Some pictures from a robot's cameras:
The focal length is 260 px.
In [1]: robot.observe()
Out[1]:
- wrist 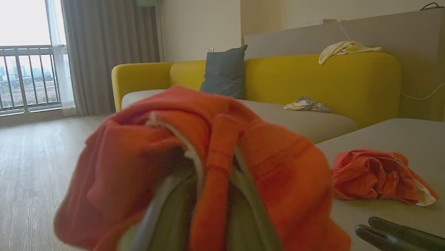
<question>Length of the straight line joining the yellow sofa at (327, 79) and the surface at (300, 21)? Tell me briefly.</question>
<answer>Looks like 0.94 meters.</answer>
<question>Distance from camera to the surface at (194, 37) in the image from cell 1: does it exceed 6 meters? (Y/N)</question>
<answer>N</answer>
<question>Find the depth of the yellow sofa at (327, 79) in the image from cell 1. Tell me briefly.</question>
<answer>The depth is 1.43 meters.</answer>
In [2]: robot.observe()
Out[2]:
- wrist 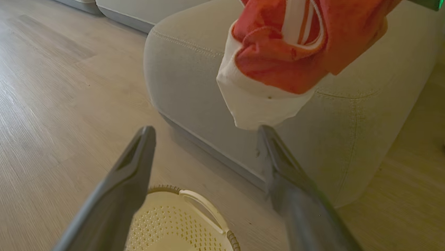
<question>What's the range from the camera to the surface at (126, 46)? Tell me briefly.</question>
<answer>Close to 1.31 meters.</answer>
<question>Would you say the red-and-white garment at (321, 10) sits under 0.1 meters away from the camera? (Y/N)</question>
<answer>N</answer>
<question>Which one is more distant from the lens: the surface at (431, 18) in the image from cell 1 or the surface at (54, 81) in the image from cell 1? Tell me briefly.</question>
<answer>The surface at (54, 81) in the image from cell 1, I'd say.</answer>
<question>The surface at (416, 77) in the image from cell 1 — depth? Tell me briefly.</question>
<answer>Depth: 1.32 meters.</answer>
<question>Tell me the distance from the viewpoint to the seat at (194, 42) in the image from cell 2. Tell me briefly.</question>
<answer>0.52 meters or so.</answer>
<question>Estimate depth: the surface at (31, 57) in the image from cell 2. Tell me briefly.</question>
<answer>It's roughly 1.26 meters from the lens.</answer>
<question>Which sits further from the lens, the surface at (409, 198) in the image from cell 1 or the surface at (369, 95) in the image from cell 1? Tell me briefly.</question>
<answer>The surface at (369, 95) in the image from cell 1 is more distant.</answer>
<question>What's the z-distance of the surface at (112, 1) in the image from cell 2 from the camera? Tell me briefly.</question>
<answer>Its depth is about 1.37 meters.</answer>
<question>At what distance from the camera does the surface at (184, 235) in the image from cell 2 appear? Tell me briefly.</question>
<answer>Roughly 0.54 meters from the viewpoint.</answer>
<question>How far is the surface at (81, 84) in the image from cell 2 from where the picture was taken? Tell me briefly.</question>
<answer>About 1.05 meters from the camera.</answer>
